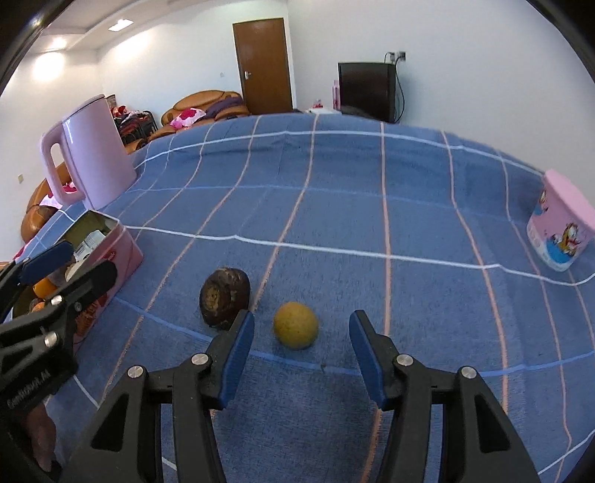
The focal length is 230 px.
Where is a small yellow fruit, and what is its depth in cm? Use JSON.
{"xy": [296, 325], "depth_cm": 11.9}
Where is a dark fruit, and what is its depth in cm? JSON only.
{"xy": [224, 297], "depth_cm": 12.8}
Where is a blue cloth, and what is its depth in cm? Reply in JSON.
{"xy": [372, 208], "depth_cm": 21.5}
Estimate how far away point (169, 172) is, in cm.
32.6
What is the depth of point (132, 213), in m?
0.264
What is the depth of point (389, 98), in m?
1.095
